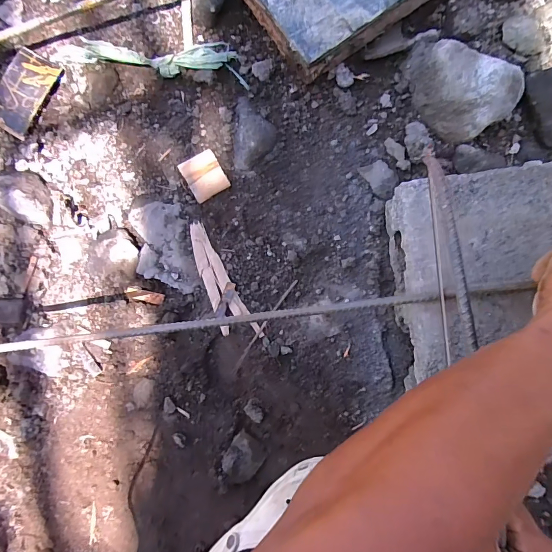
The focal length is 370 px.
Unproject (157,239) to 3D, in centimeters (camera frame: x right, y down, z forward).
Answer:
(-17.4, -5.4, 53.8)

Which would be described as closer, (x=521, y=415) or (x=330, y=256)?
(x=521, y=415)

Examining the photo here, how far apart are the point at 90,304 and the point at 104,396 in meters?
0.134

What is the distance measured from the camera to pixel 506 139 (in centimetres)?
51.3

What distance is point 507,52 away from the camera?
529 mm

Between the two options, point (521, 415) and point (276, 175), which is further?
point (276, 175)

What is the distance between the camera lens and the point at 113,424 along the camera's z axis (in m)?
0.525

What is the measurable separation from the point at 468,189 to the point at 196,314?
385 mm

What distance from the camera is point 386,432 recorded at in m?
0.190

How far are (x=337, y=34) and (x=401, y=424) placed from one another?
0.489 meters

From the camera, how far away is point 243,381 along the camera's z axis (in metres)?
0.529

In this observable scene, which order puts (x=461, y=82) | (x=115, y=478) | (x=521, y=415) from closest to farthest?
(x=521, y=415) → (x=461, y=82) → (x=115, y=478)

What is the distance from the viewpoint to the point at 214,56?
0.547 metres

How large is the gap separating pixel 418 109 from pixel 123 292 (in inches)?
19.83

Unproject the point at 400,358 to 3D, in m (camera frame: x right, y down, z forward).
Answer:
(0.173, 0.116, 0.511)

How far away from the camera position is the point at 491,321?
390 millimetres

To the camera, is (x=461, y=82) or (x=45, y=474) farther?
(x=45, y=474)

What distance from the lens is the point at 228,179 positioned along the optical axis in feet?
1.803

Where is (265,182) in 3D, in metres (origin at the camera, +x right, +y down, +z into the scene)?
(-0.016, -0.139, 0.545)

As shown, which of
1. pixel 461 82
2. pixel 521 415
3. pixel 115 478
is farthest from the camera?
pixel 115 478

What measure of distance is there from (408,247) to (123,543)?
21.91 inches

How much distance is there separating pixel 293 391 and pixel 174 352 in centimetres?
18.2

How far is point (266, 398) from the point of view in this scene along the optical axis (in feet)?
1.711
